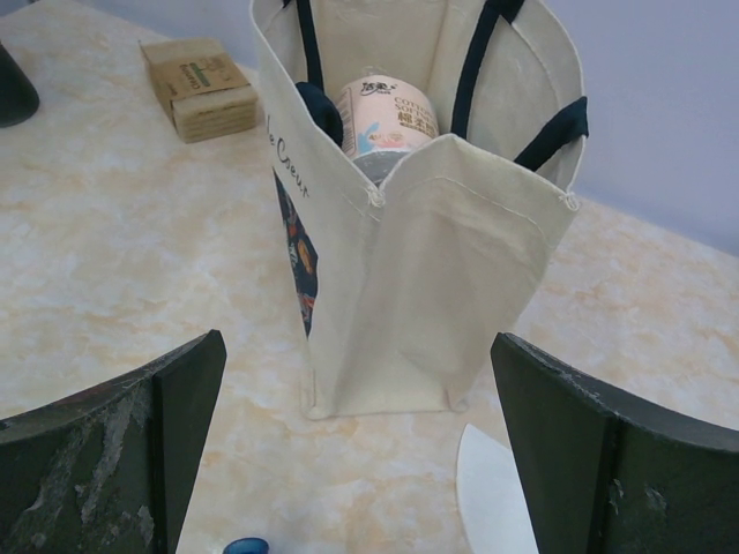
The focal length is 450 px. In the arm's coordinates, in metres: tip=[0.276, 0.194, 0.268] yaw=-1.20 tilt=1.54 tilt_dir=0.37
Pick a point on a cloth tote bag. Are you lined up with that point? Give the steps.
Cloth tote bag: at (422, 264)
Going straight down, the gripper lands at: (311, 507)
Offset right in the image ~ 0.053 m
Offset up in the image ~ 0.115 m
Image right, in the arm's axes = (cos(yaw), sin(yaw)) = (cos(-1.20), sin(-1.20)) = (0.362, -0.932)
Image up, in the arm's axes = (-sin(yaw), cos(yaw)) = (0.932, 0.362)
Move = offset right * image right + offset up * image up = 0.053 * (0.362, -0.932) + 0.115 * (0.932, 0.362) = (0.126, -0.008) m
Goal = tip + move = (0.276, 0.194) + (0.126, -0.008) = (0.402, 0.186) m
Length of the move = sqrt(0.126**2 + (-0.008)**2) = 0.126 m
Lined up (within 0.02 m)? 0.126 >= 0.02, so no
